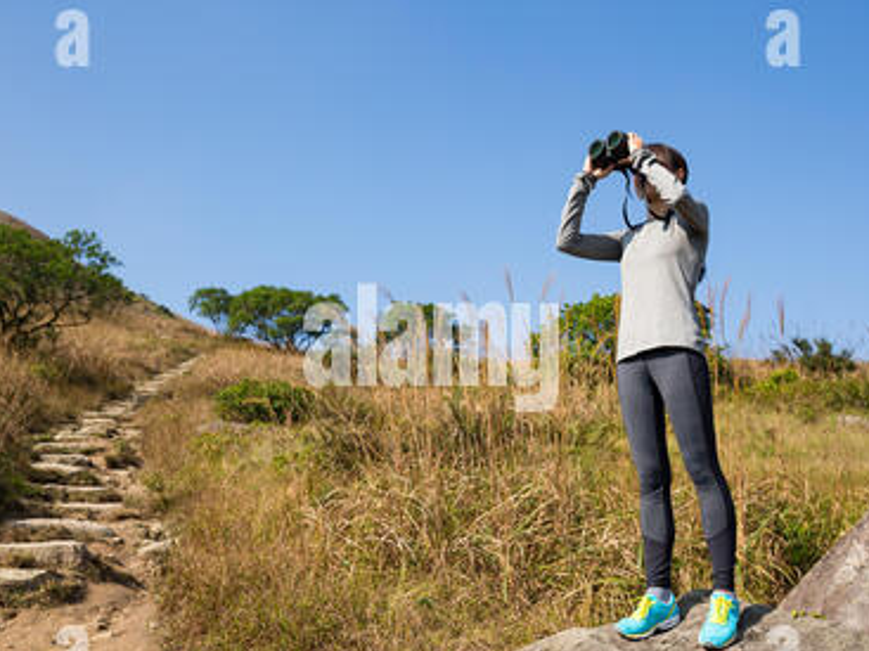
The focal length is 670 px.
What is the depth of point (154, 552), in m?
5.238
